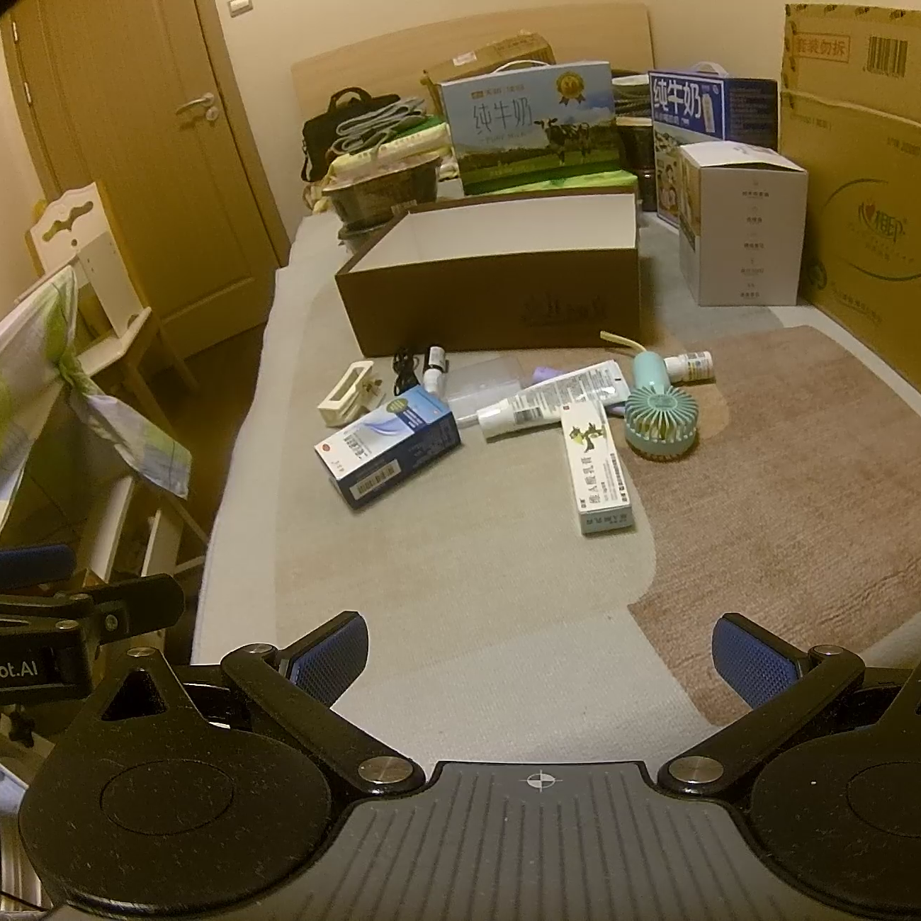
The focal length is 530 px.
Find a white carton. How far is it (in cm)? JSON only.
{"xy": [602, 496], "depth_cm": 38.8}
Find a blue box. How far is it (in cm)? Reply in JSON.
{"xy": [390, 443], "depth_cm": 44.3}
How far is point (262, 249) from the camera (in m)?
1.729
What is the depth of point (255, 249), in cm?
171.8
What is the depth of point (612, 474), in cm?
40.2
